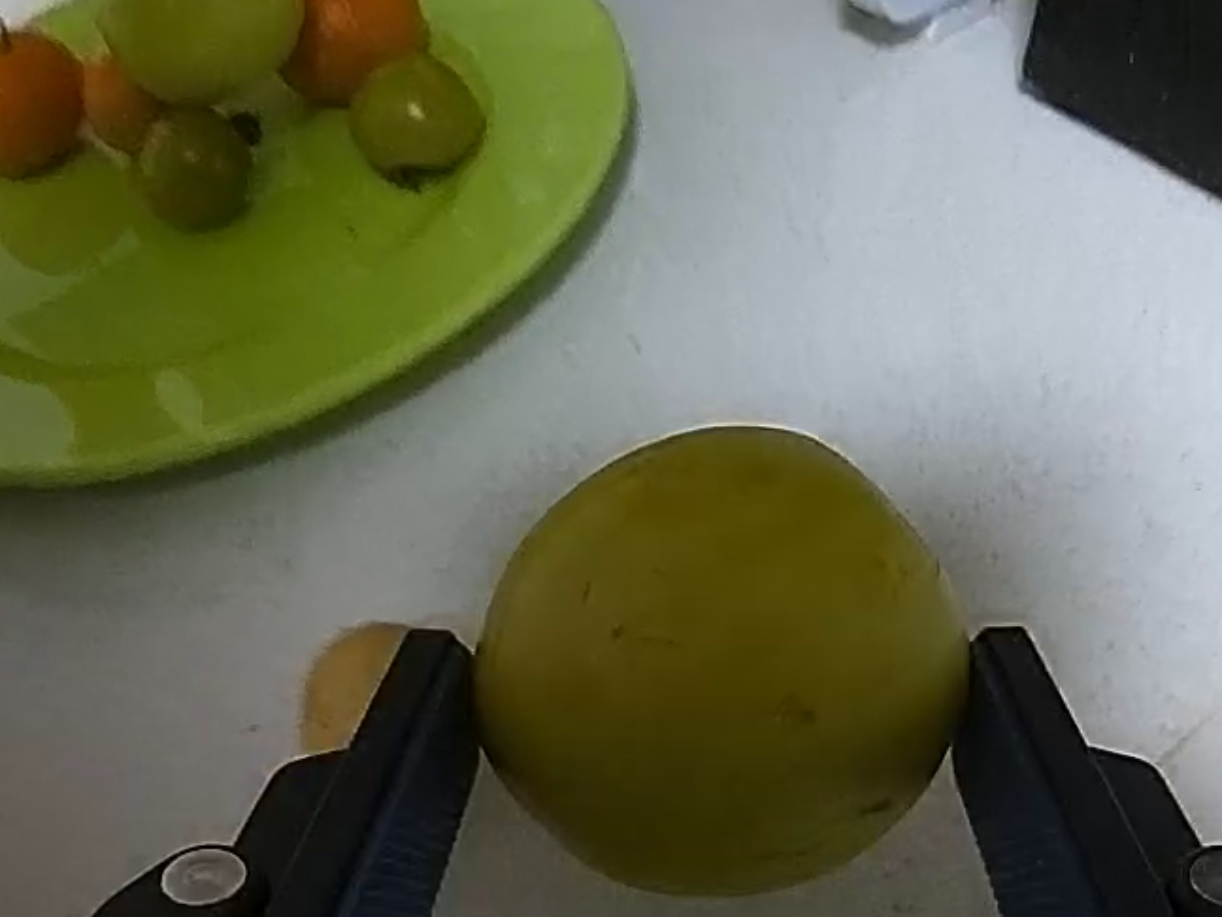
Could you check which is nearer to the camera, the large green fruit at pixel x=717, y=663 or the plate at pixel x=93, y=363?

the large green fruit

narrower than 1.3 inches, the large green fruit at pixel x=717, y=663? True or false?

false

